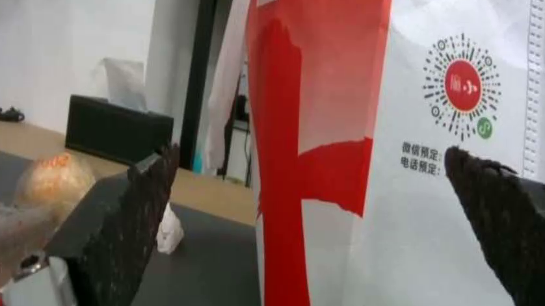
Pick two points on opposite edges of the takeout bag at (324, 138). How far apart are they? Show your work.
Physical span ≈ 22.0 cm
Endpoints: (207, 136), (537, 142)
Span in the image = sqrt((537 - 207)^2 + (142 - 136)^2) = 330 px
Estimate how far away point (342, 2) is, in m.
0.190
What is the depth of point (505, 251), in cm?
9.2
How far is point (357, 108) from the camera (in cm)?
17.7
